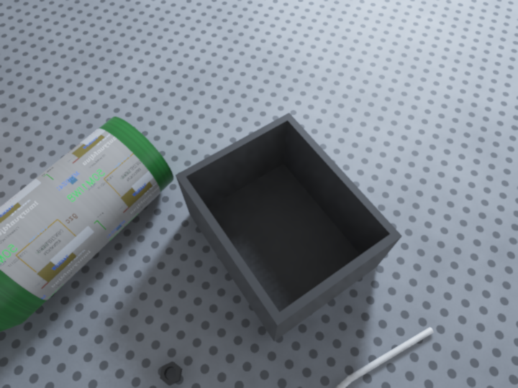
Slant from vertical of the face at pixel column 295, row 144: 0°
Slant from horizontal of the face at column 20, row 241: 23°
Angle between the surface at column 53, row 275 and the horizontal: 78°
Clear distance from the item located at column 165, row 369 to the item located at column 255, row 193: 2.5 inches
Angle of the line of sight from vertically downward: 28°
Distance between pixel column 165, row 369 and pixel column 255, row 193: 5.9 inches
